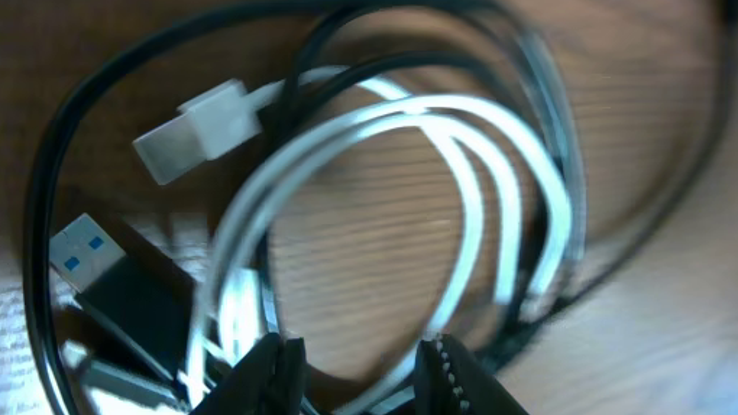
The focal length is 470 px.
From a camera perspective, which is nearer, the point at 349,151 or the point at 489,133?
the point at 349,151

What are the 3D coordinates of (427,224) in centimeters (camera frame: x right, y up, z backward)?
(1.9, -0.6, -15.4)

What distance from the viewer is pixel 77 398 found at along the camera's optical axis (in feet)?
0.36

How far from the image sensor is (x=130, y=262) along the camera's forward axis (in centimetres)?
10.7

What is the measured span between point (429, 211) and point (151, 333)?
87mm

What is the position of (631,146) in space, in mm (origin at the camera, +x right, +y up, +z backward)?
(114, 26, -204)

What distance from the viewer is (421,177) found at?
0.15m

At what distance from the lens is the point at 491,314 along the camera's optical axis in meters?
0.18

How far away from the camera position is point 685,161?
0.757ft

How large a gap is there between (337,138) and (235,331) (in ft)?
0.19

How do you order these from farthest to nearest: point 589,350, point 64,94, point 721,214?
point 721,214
point 589,350
point 64,94

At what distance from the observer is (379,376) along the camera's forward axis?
161mm

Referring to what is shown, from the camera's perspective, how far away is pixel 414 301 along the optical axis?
0.16 metres

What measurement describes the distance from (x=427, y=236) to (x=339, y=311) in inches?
1.48

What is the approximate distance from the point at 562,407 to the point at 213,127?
0.21 m

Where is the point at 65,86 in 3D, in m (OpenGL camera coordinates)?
(-0.062, 0.025, -0.093)

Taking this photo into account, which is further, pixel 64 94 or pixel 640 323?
pixel 640 323

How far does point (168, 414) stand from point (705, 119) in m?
0.26

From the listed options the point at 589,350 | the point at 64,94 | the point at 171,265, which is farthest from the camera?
the point at 589,350

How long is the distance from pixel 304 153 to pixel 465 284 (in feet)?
0.27

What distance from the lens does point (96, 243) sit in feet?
0.33

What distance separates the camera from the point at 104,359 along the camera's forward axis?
4.31 inches

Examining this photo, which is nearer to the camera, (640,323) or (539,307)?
(539,307)
